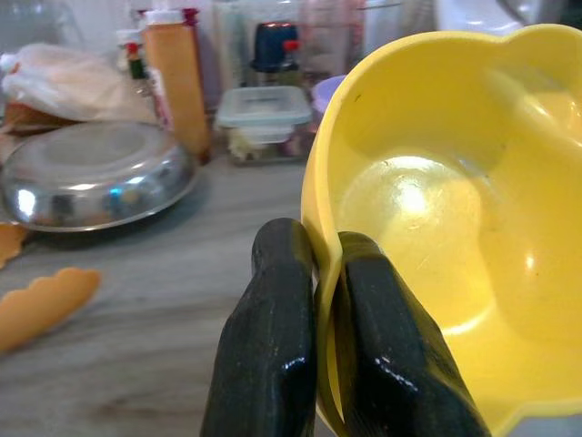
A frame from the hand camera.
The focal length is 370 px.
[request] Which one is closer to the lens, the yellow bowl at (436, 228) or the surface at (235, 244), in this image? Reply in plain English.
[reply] Out of the yellow bowl at (436, 228) and the surface at (235, 244), closest to the camera is the yellow bowl at (436, 228).
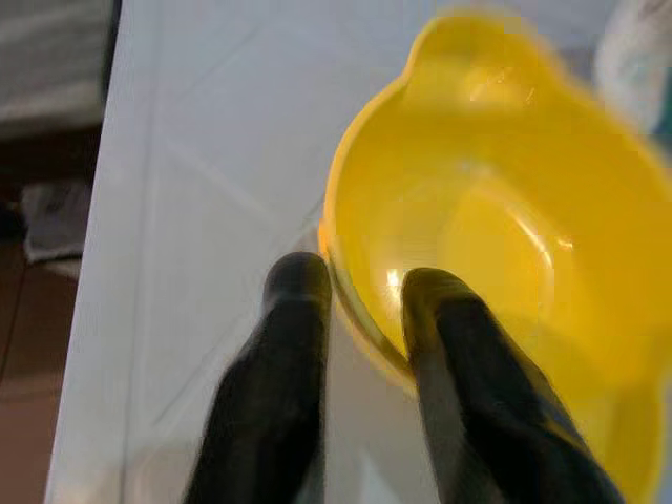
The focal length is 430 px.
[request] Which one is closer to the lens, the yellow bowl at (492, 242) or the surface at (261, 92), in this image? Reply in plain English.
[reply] Out of the yellow bowl at (492, 242) and the surface at (261, 92), closest to the camera is the yellow bowl at (492, 242).
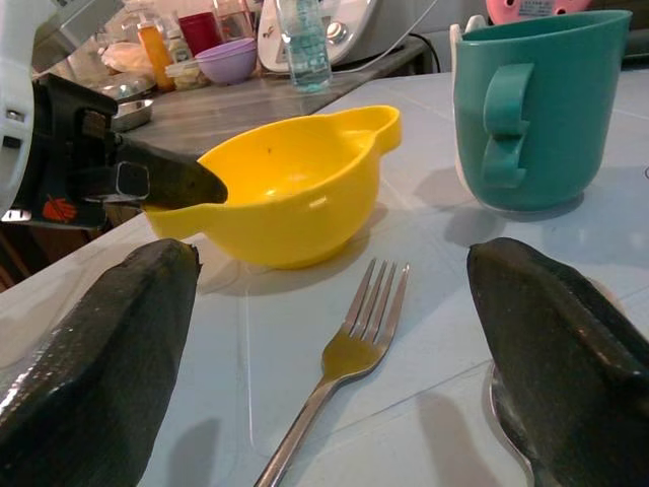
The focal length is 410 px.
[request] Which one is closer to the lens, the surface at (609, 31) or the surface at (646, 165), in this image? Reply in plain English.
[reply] Out of the surface at (609, 31) and the surface at (646, 165), closest to the camera is the surface at (609, 31).
